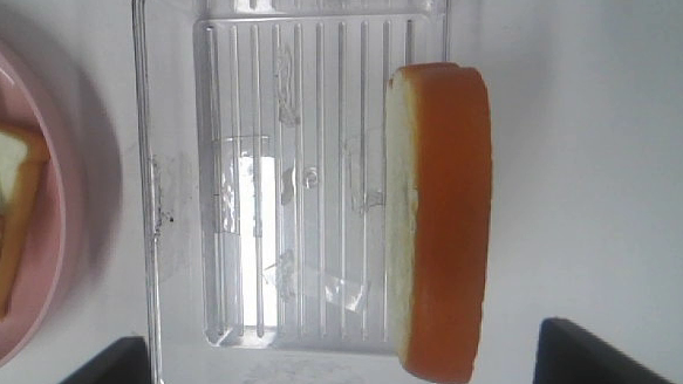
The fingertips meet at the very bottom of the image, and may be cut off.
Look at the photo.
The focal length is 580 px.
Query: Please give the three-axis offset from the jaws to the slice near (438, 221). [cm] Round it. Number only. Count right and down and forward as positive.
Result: 3, -1, 4
